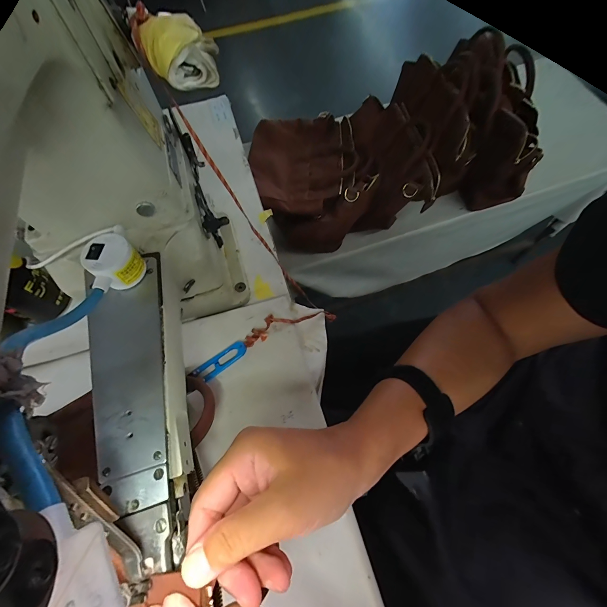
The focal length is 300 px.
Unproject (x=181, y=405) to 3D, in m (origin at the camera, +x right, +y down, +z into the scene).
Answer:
(-0.095, 0.080, 0.232)

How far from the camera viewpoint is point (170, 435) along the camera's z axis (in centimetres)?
20.8

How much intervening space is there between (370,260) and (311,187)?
0.797 ft

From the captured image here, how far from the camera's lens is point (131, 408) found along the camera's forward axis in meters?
0.211

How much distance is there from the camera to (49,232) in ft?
0.818

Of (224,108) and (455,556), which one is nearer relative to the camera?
(455,556)

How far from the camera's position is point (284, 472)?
18.4cm

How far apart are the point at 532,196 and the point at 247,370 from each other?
0.839 metres

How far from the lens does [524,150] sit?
0.574m

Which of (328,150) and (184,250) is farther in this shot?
(328,150)

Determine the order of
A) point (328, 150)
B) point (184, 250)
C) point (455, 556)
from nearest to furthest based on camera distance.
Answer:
1. point (184, 250)
2. point (455, 556)
3. point (328, 150)

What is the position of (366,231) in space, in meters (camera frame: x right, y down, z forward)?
(0.148, -0.170, 0.698)

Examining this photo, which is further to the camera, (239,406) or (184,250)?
(239,406)

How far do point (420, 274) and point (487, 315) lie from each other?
0.697 metres

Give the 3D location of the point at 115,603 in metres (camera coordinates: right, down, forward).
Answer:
(-0.053, 0.084, 0.083)

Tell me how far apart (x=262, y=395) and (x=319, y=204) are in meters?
0.422

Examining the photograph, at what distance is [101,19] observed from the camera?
183 millimetres

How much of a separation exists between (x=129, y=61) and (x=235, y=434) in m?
0.338

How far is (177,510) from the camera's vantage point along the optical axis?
19.5 cm

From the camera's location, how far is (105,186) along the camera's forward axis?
23.3 centimetres

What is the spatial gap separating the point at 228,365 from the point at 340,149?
58.7 cm

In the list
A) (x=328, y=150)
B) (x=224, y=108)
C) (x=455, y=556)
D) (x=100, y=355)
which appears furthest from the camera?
(x=328, y=150)

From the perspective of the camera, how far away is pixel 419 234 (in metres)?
0.728
